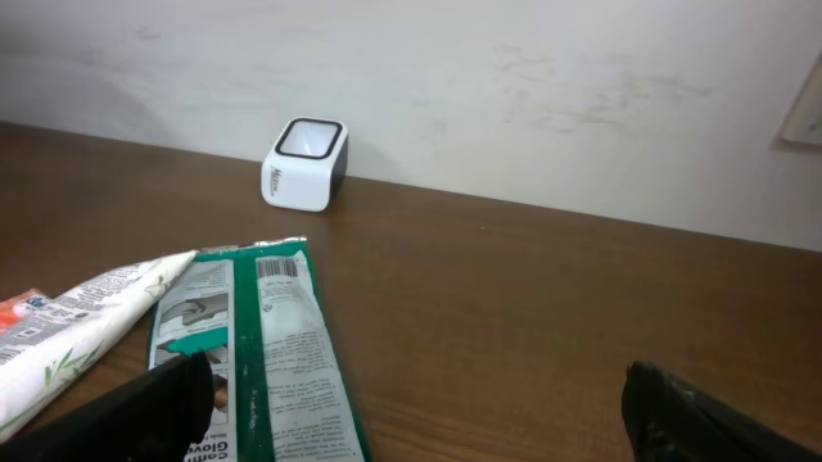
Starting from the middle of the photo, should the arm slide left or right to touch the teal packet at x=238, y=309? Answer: left
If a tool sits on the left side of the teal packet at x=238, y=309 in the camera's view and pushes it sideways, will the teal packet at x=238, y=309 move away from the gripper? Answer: no
